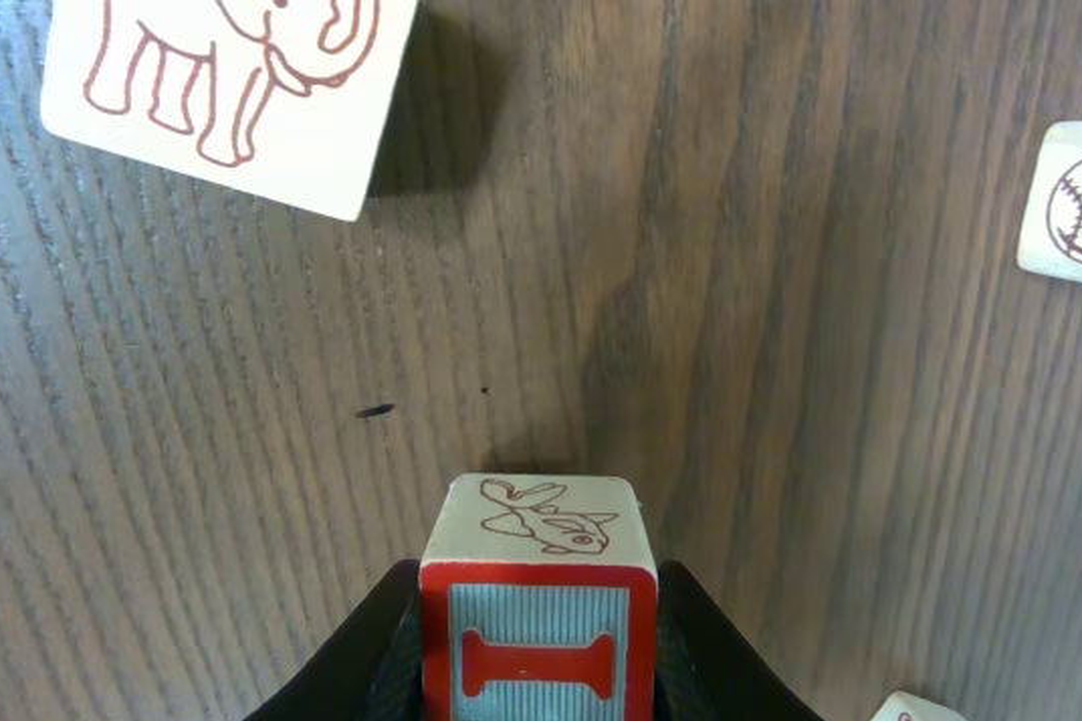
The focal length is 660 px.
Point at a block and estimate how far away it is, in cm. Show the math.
Location: (537, 568)
Edges: (422, 600), (655, 600)
Apparent size = 655 - 422 = 233 px
True size ≈ 2.8 cm
Depth = focal length * true size / apparent size = 660 * 2.8 / 233 = 7.9 cm
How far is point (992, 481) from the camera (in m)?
0.156
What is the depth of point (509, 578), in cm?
8.0
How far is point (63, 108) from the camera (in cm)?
6.1
